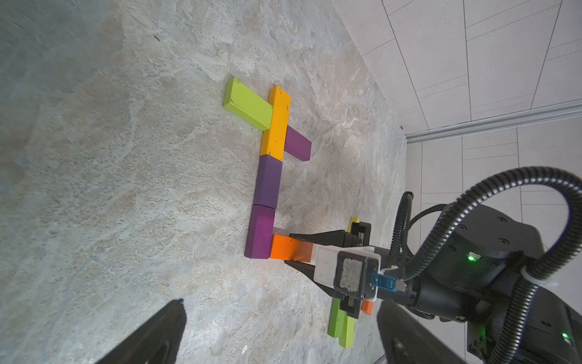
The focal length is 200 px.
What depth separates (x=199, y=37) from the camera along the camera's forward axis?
8.14 inches

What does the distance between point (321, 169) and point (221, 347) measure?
0.274 metres

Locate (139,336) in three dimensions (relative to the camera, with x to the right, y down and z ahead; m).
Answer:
(-0.049, 0.046, 0.069)

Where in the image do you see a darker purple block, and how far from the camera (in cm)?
[268,181], 25.2 cm

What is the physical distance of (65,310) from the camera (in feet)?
0.441

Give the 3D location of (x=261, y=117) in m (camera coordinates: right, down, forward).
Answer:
(-0.026, -0.084, 0.247)

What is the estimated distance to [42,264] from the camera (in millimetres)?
128

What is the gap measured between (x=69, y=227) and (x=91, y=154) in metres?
0.049

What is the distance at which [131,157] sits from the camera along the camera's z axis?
163 mm

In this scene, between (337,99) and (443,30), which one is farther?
(443,30)

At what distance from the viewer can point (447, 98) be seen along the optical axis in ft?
2.049

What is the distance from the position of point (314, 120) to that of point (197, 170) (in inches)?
8.81

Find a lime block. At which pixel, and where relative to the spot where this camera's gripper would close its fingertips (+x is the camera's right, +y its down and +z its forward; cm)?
(246, 107), offset (-4.1, -14.0, 13.6)

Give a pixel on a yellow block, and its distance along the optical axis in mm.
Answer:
(276, 122), 264 mm

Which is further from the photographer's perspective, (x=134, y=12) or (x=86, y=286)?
(x=134, y=12)

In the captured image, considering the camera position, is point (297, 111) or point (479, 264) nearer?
point (479, 264)

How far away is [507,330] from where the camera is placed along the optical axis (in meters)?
0.187

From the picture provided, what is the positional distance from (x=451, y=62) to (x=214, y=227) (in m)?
0.680

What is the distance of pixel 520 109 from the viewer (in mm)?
625

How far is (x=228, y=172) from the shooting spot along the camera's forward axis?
226 mm
